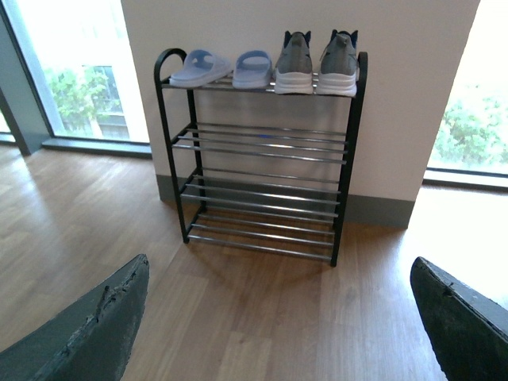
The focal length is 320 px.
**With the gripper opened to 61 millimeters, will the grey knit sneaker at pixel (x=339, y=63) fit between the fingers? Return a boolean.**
false

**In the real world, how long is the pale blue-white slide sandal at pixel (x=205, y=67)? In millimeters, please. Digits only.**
152

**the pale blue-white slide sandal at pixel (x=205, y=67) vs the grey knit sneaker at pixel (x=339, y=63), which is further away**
pale blue-white slide sandal

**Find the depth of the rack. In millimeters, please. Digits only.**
1151

